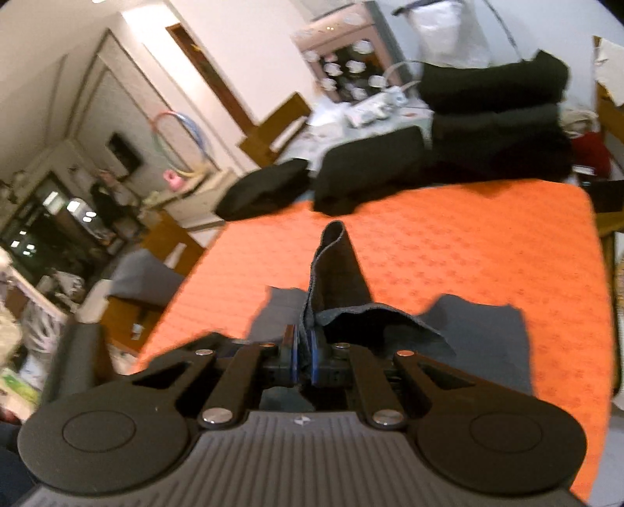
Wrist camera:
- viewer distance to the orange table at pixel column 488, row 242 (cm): 33.7
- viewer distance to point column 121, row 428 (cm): 4.5
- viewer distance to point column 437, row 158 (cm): 41.6
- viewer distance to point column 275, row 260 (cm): 56.1
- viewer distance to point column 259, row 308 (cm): 48.1
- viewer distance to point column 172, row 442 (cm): 4.5
